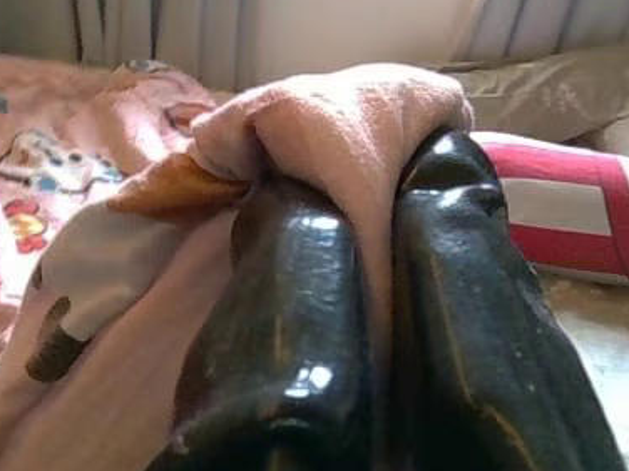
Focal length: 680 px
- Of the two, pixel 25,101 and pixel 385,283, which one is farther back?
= pixel 25,101
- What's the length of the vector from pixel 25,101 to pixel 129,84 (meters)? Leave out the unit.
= 0.195
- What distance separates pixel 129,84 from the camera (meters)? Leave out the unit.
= 1.338
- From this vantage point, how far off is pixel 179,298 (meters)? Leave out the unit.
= 0.107
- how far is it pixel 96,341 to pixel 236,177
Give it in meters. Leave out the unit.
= 0.041
